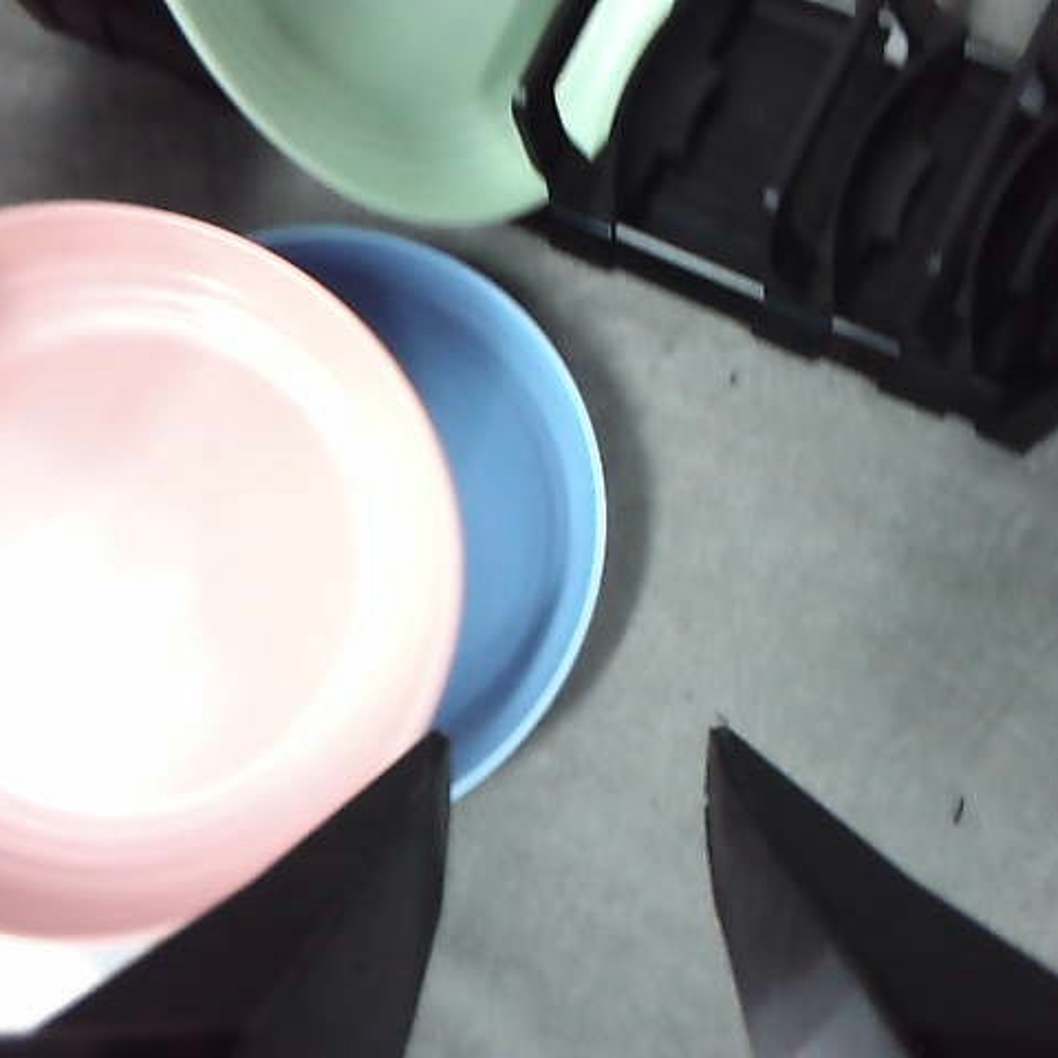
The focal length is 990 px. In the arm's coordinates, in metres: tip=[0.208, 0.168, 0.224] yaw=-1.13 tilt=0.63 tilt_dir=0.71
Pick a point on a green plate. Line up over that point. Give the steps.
Green plate: at (380, 100)
Going straight down, the gripper lands at: (687, 766)
Gap right in the picture ≈ -0.084 m
Gap up in the picture ≈ 0.194 m
Picture right, in the arm's axes = (cos(yaw), sin(yaw)) = (cos(-1.13), sin(-1.13)) = (0.427, -0.904)
Picture up, in the arm's axes = (-sin(yaw), cos(yaw)) = (0.904, 0.427)
Move = gap right · picture right + gap up · picture up = -0.084 · (0.427, -0.904) + 0.194 · (0.904, 0.427) = (0.140, 0.159) m
New position = tip + move = (0.208, 0.168) + (0.140, 0.159) = (0.348, 0.327) m
Length of the move = √(0.140² + 0.159²) = 0.212 m
Lined up to begin with (within 0.02 m)? 0.212 ≥ 0.02, so no
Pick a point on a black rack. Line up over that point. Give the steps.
Black rack: at (887, 199)
Going straight down, the gripper lands at: (687, 766)
Gap right in the picture ≈ 0.068 m
Gap up in the picture ≈ 0.182 m
Picture right, in the arm's axes = (cos(yaw), sin(yaw)) = (cos(-1.13), sin(-1.13)) = (0.427, -0.904)
Picture up, in the arm's axes = (-sin(yaw), cos(yaw)) = (0.904, 0.427)
Move = gap right · picture right + gap up · picture up = 0.068 · (0.427, -0.904) + 0.182 · (0.904, 0.427) = (0.194, 0.016) m
New position = tip + move = (0.208, 0.168) + (0.194, 0.016) = (0.402, 0.184) m
Length of the move = √(0.194² + 0.016²) = 0.195 m
Lined up to begin with (within 0.02 m)? 0.195 ≥ 0.02, so no
